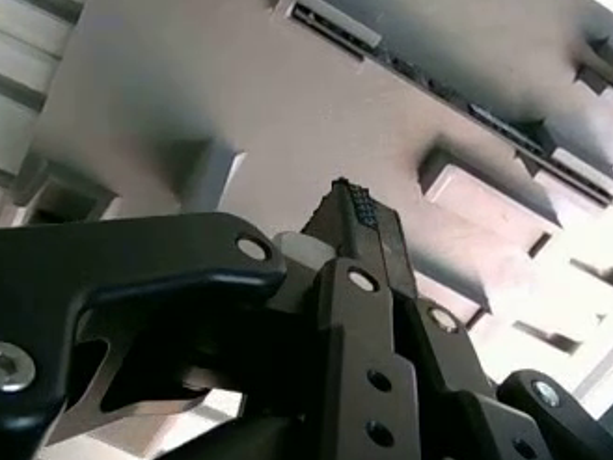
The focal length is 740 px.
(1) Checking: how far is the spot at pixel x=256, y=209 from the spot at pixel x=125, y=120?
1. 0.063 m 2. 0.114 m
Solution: 1. 0.063 m
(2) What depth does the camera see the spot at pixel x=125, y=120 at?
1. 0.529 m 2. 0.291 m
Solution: 2. 0.291 m
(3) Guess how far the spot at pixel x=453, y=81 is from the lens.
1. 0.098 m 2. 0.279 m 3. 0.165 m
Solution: 2. 0.279 m
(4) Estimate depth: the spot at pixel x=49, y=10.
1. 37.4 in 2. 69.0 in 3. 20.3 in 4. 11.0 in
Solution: 4. 11.0 in
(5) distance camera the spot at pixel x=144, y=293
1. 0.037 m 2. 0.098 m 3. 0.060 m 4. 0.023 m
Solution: 2. 0.098 m
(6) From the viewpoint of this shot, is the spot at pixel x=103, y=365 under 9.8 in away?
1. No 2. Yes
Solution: 2. Yes
